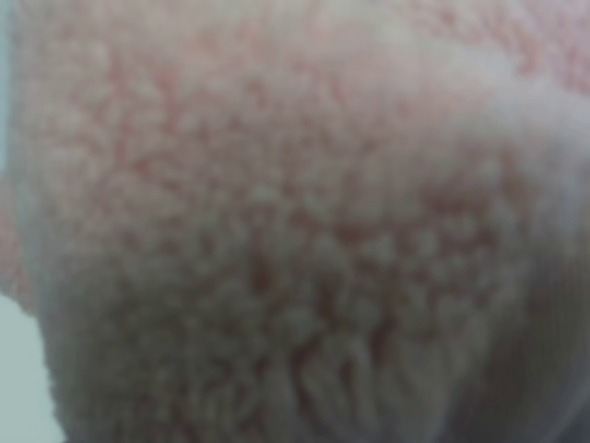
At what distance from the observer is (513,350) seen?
21mm

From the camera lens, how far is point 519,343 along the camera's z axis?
21 millimetres

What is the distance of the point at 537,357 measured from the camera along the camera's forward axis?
0.022 meters

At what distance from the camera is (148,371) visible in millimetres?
22

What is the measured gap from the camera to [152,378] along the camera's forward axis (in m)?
0.022
